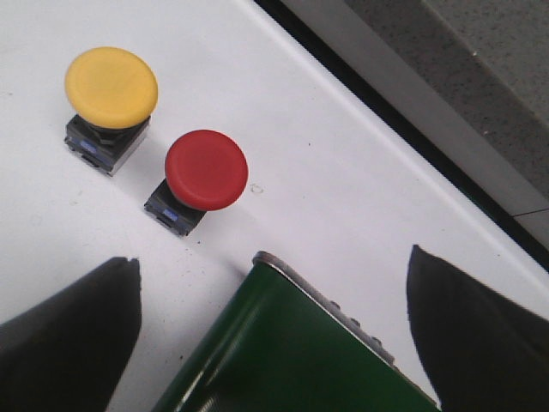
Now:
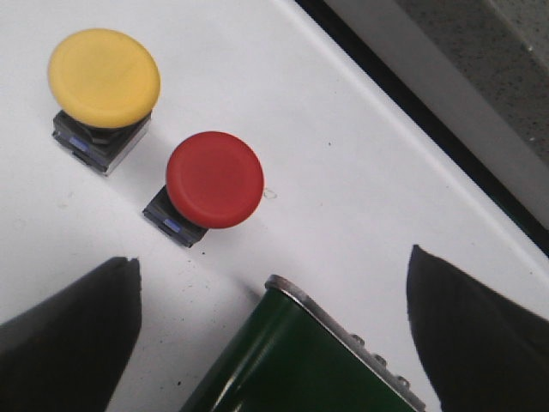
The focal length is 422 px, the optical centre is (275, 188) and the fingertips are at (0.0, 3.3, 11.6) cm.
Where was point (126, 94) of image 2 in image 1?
[130, 100]
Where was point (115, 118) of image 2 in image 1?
[121, 120]
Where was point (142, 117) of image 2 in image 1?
[143, 119]
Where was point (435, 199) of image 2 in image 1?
[406, 190]
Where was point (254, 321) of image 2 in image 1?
[241, 294]
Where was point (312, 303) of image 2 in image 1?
[293, 272]
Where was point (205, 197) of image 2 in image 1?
[199, 183]
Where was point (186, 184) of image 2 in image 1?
[182, 173]
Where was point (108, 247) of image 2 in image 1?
[114, 239]
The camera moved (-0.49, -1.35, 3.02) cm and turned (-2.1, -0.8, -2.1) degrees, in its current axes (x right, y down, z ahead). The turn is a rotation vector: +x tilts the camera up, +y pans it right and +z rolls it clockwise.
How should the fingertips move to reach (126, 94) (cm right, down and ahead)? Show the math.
Match in image 1: (130, 100)
Lens distortion: small
Without the rotation = (130, 100) rotated by (2.1, 0.8, 2.1) degrees = (139, 79)
Disparity in y = 79 - 94 = -15 px
Pixels from centre = 79 - 188 = -109 px
Depth = (focal length * move down - pixels from centre * move ahead) / disparity = (422 * (-1.35) - (-109) * 3.02) / (-15) = (-569.7 - (-329.18)) / (-15) = -240.52 / (-15) = 16.0 cm
Right of the camera = (x - centre x) * depth / focal length = (126 - 275) * 16.0 / 422 = -5.6 cm
Down from the camera = (y - centre y) * depth / focal length = (94 - 188) * 16.0 / 422 = -3.6 cm
From the fingertips = (right, down, depth) - fingertips = (-5.6, -3.6, 16.0) - (0.0, 3.3, 11.6) = (-5.6, -6.9, 4.4) cm
Between the fingers? no
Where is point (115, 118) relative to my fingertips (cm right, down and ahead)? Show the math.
Match in image 1: (121, 120)
Lens distortion: small
Without the rotation = (121, 120) rotated by (2.1, 0.8, 2.1) degrees = (129, 99)
Disparity in y = 99 - 118 = -19 px
Pixels from centre = 99 - 188 = -89 px
Depth = (focal length * move down - pixels from centre * move ahead) / disparity = (422 * (-1.35) - (-89) * 3.02) / (-19) = (-569.7 - (-268.78)) / (-19) = -300.92 / (-19) = 15.8 cm
Right of the camera = (x - centre x) * depth / focal length = (115 - 275) * 15.8 / 422 = -6.0 cm
Down from the camera = (y - centre y) * depth / focal length = (118 - 188) * 15.8 / 422 = -2.6 cm
From the fingertips = (right, down, depth) - fingertips = (-6.0, -2.6, 15.8) - (0.0, 3.3, 11.6) = (-6.0, -5.9, 4.2) cm
Between the fingers? no
